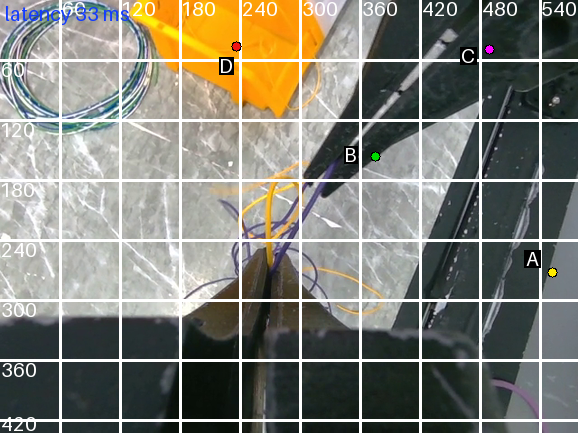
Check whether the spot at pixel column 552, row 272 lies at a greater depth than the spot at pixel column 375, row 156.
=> Yes
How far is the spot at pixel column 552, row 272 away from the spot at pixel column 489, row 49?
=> 464 millimetres
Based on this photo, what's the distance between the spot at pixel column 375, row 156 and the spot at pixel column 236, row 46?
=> 397 millimetres
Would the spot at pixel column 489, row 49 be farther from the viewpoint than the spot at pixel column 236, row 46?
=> No
